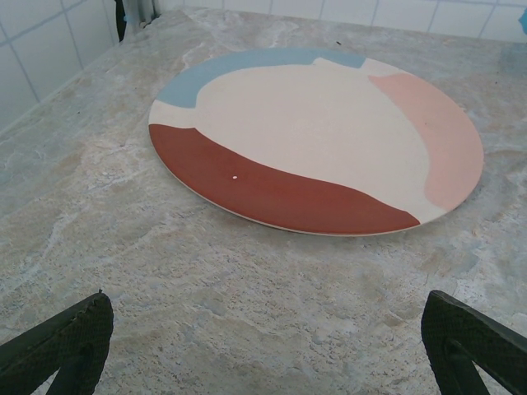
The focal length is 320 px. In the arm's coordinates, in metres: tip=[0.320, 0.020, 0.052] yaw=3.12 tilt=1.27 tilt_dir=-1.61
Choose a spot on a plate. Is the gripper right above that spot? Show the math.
Plate: at (329, 140)
Where the gripper would land: (259, 367)
Gap right in the picture: about 0.051 m
Gap up in the picture: about 0.155 m
Picture right, in the arm's axes = (cos(yaw), sin(yaw)) = (cos(3.12), sin(3.12)) = (-1.000, 0.022)
Picture up, in the arm's axes = (-sin(yaw), cos(yaw)) = (-0.022, -1.000)
Move = gap right * picture right + gap up * picture up = 0.051 * (-1.000, 0.022) + 0.155 * (-0.022, -1.000) = (-0.054, -0.154) m
New position = tip + move = (0.320, 0.020) + (-0.054, -0.154) = (0.266, -0.134) m
Distance to move = sqrt((-0.054)^2 + (-0.154)^2) = 0.163 m
Lined up (within 0.02 m)? 0.163 >= 0.02, so no
